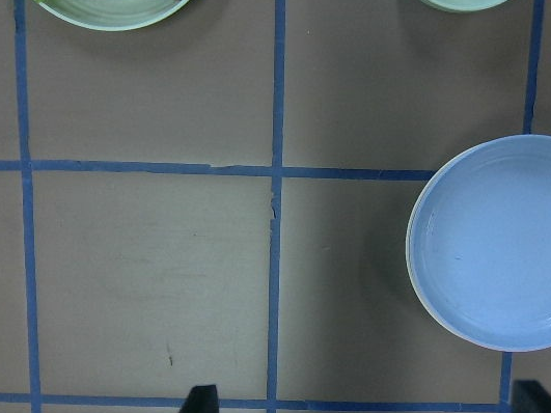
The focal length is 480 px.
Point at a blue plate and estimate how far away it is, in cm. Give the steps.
Pixel: (521, 231)
Opposite edges: (520, 135), (520, 350)
Span in pixels = 350 − 135 = 215 px
Real span ≈ 20.8 cm
Depth = focal length × real span ÷ span in pixels = 480 × 20.8 ÷ 215 = 46.4 cm
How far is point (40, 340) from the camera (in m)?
0.49
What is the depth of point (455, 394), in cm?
50.1
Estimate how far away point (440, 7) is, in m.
0.43
